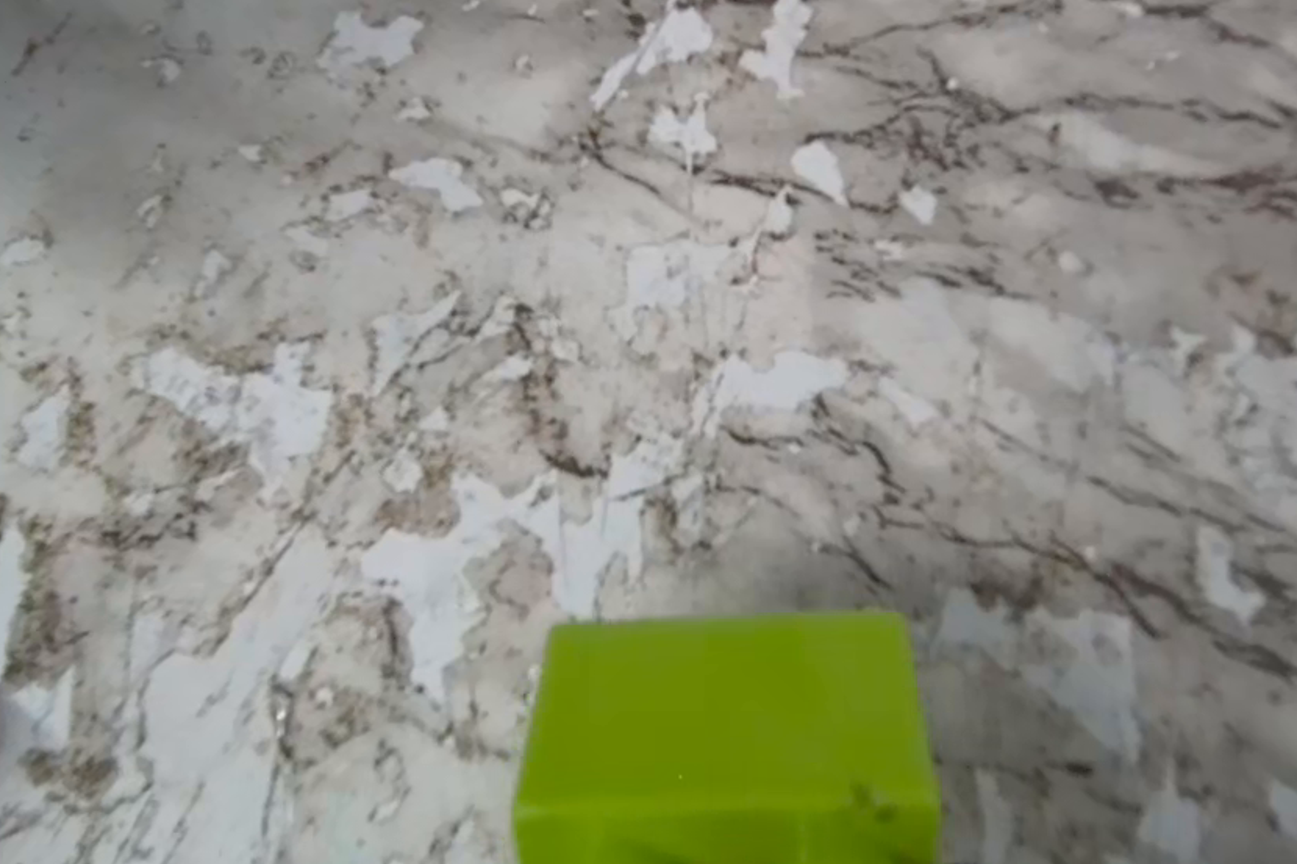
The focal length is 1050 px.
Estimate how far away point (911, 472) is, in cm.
12.1
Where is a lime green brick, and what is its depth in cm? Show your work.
Position in the image: (730, 808)
Endpoints: (514, 813), (939, 798)
Apparent size = sqrt((939 - 514)^2 + (813 - 798)^2) = 425 px
True size: about 3.0 cm
Distance from the camera = focal length * true size / apparent size = 1050 * 3.0 / 425 = 7.4 cm
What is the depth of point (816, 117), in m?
0.140
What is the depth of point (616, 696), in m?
0.081
